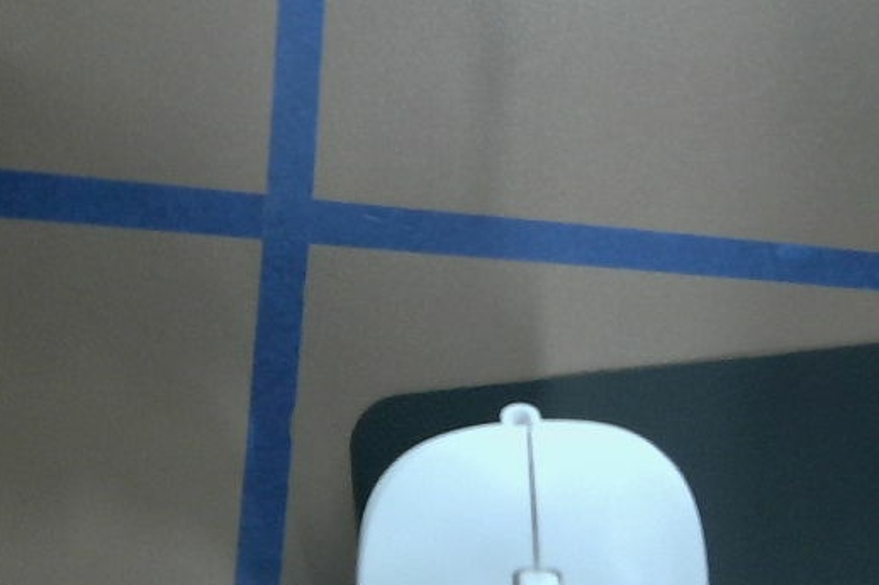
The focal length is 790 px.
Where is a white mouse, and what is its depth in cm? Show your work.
Pixel: (531, 546)
Edges: (360, 540), (703, 540)
Span in pixels = 703 - 360 = 343 px
True span: about 5.4 cm
Depth = focal length * true span / span in pixels = 790 * 5.4 / 343 = 12.4 cm
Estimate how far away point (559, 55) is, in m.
0.19
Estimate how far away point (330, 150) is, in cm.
17.7
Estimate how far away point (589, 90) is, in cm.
18.9
